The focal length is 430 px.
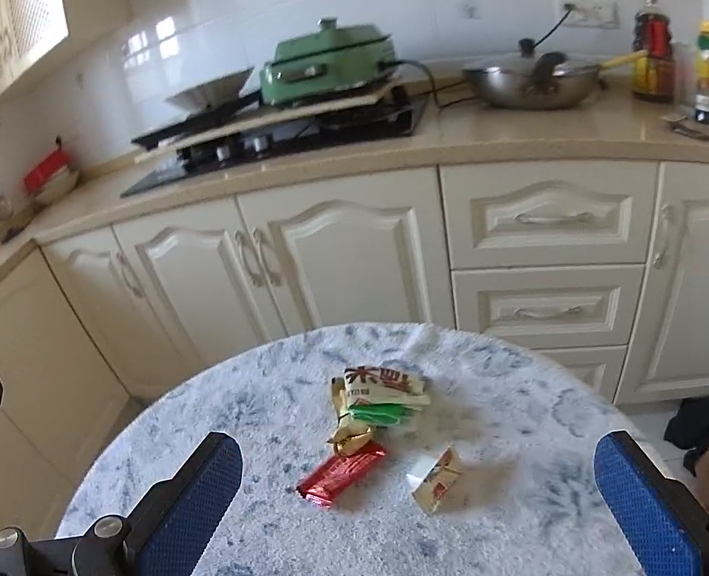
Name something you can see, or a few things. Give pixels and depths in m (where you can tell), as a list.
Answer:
- white-and-green packet (387, 394): 0.330 m
- gold wrapper (352, 435): 0.315 m
- wok (532, 81): 0.695 m
- green cooker (325, 61): 0.706 m
- small clear-and-tan wrapper (439, 477)
- red wrapper (342, 474): 0.303 m

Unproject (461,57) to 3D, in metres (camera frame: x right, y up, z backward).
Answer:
(0.272, 0.638, -1.027)

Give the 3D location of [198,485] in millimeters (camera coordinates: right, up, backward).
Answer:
(-37, -44, -86)

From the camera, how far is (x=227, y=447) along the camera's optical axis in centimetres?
10.2

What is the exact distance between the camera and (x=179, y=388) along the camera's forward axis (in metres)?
0.44

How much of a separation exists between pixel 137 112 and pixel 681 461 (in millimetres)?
2043

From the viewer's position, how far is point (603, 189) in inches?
24.72

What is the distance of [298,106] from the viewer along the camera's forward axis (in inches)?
31.44

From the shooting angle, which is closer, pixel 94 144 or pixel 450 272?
pixel 450 272

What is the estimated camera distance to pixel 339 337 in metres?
0.45

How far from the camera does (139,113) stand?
1.33 meters

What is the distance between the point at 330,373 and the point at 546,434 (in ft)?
0.68

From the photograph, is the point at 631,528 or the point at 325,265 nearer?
the point at 631,528

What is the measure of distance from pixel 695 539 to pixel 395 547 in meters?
0.24

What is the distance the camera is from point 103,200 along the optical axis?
102.1cm

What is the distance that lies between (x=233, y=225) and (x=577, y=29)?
3.316ft

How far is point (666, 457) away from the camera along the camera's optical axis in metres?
0.82

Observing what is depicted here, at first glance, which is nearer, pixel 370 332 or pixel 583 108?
pixel 370 332
